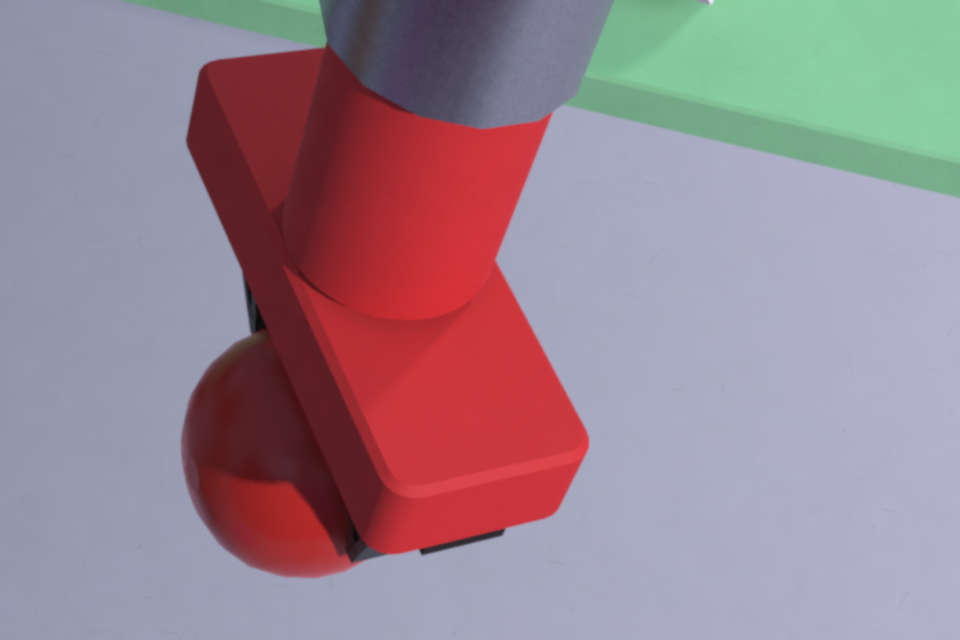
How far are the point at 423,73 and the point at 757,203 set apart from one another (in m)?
1.606

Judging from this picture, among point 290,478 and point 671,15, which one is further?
point 671,15

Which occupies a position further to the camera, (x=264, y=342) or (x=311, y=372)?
(x=264, y=342)

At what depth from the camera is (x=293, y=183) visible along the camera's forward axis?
436 millimetres

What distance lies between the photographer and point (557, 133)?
6.546 ft

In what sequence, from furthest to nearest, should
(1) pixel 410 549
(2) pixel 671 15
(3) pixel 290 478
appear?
1. (2) pixel 671 15
2. (3) pixel 290 478
3. (1) pixel 410 549

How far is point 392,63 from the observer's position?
1.244 ft

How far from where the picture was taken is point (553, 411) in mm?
436

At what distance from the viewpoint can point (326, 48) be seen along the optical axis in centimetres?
40.8

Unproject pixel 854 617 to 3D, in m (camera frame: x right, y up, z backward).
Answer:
(0.337, -0.268, -1.722)

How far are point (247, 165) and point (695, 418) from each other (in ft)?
4.572

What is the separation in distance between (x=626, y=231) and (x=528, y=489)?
1.513 metres

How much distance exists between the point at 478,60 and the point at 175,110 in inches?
65.63

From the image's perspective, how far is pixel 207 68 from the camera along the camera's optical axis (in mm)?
479

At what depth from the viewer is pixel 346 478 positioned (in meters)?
0.433

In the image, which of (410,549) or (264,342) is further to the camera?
(264,342)

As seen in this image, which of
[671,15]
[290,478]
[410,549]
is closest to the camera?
[410,549]

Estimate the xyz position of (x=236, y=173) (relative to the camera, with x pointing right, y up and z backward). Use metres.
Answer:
(-0.059, 0.036, -0.464)

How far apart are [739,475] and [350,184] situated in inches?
55.87

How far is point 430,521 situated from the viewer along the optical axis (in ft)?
1.394

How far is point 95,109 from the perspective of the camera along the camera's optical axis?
1.999 meters

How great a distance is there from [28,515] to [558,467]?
140.4cm

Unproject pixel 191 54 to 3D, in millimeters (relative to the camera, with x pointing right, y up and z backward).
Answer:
(-307, 283, -2039)
